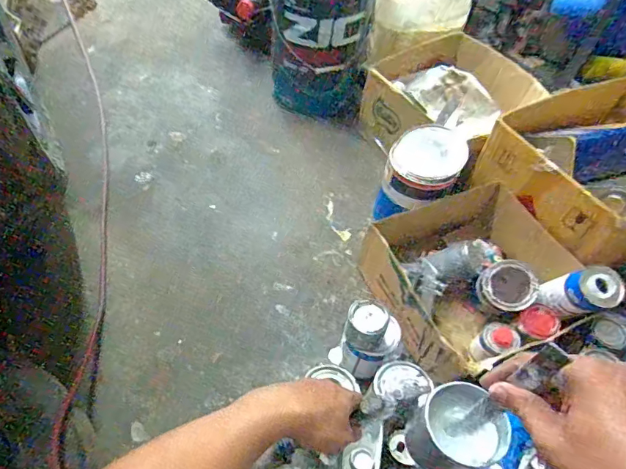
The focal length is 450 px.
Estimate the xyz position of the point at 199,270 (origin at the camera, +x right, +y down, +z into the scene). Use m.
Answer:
(-0.287, 0.092, 1.076)

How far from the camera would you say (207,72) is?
1.615 meters

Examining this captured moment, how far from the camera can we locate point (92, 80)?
1505 millimetres

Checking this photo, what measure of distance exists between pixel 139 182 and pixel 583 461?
119.5cm

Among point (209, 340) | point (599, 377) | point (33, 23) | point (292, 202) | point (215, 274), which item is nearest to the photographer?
point (599, 377)

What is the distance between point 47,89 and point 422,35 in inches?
46.99

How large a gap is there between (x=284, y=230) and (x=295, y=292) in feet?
0.617

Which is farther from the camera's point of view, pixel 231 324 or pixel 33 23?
pixel 33 23

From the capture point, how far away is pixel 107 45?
65.32 inches

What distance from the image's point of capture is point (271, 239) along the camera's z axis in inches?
45.43

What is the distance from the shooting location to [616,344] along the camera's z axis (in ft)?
2.928

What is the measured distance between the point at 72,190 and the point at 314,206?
0.659 m

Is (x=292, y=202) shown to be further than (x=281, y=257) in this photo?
Yes

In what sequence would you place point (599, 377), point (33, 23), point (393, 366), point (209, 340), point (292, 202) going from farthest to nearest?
point (33, 23), point (292, 202), point (209, 340), point (393, 366), point (599, 377)

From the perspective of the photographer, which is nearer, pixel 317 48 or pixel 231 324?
pixel 231 324

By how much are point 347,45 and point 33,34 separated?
4.097ft

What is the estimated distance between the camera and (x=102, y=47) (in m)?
1.650

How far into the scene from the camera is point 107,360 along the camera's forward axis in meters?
0.894

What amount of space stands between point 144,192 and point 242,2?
2.457 feet

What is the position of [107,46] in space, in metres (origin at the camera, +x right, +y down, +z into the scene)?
(-0.773, -0.694, 1.654)

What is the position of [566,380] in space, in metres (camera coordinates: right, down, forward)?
(0.162, 0.097, 0.304)

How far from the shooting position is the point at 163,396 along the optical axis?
0.858 metres

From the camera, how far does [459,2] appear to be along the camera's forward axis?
1.429 m
